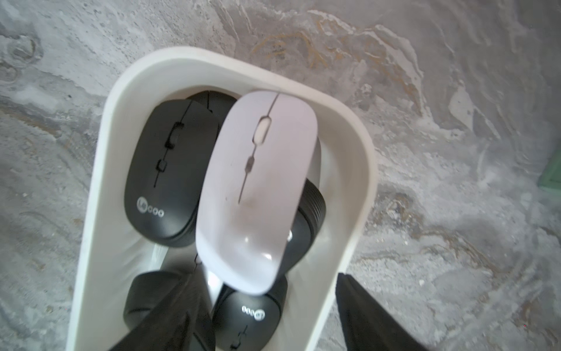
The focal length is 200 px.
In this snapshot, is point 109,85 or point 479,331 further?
point 479,331

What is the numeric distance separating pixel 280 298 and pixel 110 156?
0.160 meters

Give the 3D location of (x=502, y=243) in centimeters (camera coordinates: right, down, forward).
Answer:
(23.5, 6.6, 19.8)

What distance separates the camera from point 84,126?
0.568 ft

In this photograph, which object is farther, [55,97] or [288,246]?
[55,97]

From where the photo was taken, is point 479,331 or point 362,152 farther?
point 479,331

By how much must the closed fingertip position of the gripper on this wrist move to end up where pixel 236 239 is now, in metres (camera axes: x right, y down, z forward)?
(-0.018, -0.019, 0.007)

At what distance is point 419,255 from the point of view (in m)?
0.198

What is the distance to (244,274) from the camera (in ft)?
0.344

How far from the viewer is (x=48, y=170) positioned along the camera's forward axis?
7.03 inches

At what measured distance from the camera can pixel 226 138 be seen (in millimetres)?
108

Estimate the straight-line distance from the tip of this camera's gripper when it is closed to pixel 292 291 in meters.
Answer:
0.104

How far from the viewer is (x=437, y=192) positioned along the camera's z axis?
0.188 m

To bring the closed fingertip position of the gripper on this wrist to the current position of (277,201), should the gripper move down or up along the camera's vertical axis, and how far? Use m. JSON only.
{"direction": "up", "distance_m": 0.037}

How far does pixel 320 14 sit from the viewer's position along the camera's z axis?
16.2 centimetres

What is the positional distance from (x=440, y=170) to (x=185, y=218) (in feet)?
0.738

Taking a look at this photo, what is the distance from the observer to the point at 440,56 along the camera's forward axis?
16.8 centimetres

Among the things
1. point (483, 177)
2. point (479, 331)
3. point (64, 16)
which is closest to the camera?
point (64, 16)

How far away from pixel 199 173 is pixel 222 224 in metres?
0.036

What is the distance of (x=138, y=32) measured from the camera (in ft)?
0.532

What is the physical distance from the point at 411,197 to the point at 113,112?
24.2 centimetres

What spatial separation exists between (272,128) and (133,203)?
10.2 centimetres

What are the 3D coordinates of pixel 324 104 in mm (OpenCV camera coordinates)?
(31, -35, 109)

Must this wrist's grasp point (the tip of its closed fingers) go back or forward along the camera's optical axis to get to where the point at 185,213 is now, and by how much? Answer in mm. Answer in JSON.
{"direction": "forward", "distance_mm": 29}

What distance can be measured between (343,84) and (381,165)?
78mm

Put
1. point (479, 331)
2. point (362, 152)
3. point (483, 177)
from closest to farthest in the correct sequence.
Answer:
point (362, 152), point (483, 177), point (479, 331)

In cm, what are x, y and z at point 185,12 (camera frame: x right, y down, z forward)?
(-6.8, -12.2, 16.0)
